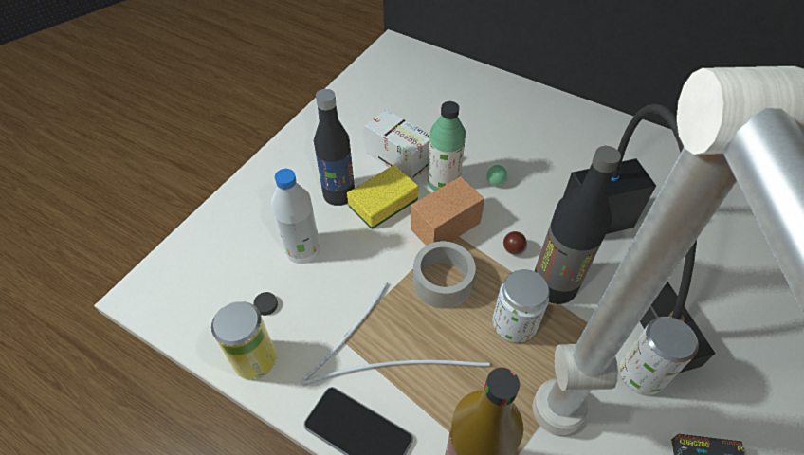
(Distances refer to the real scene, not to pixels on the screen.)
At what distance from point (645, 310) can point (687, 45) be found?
696 mm

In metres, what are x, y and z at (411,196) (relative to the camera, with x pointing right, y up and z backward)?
(0.016, 0.056, -1.008)

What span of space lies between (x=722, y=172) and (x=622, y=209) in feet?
1.883

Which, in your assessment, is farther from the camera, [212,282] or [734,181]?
[212,282]

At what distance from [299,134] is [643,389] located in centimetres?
77.5

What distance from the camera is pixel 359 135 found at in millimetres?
1137

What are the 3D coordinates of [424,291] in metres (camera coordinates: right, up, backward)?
(0.035, -0.100, -0.875)

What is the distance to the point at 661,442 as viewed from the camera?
2.523 ft

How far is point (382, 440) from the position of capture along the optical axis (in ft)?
2.503

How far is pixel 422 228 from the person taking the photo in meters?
0.944

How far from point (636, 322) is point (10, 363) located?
5.657ft

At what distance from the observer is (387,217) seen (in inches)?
39.38

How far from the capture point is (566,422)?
749 millimetres

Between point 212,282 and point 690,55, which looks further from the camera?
point 690,55

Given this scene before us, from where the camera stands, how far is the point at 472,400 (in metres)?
0.579

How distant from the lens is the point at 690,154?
386mm

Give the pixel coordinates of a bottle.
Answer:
[488, 418]

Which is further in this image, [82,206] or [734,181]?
[82,206]

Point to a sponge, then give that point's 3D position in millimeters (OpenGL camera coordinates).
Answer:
[382, 196], at (-34, 54, -988)
